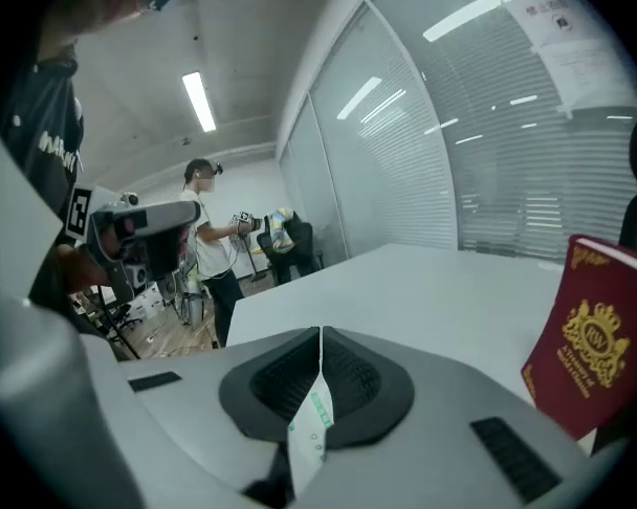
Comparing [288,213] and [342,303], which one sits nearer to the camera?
[342,303]

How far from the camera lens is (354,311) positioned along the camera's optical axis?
18.25 inches

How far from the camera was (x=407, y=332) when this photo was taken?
325 mm

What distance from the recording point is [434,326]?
0.31 meters

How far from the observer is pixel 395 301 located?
0.45 m

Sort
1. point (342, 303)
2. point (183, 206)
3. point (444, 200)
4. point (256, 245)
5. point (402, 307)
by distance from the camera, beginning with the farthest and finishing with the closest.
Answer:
point (256, 245) > point (444, 200) > point (342, 303) > point (402, 307) > point (183, 206)

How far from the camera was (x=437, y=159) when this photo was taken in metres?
0.56

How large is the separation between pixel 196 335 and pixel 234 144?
3971 millimetres

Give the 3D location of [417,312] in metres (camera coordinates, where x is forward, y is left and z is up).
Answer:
(0.373, -0.267, -0.159)

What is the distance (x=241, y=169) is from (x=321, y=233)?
278.4cm

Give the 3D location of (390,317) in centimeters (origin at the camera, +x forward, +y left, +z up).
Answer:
(39.1, -19.4, -17.3)

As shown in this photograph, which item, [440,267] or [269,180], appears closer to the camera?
[440,267]

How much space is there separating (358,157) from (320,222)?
1192mm

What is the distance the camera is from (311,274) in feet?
2.77

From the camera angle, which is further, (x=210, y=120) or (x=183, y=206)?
(x=210, y=120)

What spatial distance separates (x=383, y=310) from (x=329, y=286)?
0.931 ft

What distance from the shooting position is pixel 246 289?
3.00 meters

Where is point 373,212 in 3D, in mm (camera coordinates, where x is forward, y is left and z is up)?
(1120, -409, 317)

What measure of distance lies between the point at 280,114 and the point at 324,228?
2304mm

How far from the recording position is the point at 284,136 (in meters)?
2.41

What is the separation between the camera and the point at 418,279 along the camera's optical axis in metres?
0.52

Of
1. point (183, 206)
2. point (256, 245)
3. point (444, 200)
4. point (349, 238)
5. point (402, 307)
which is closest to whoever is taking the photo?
point (183, 206)

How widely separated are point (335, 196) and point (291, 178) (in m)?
1.61
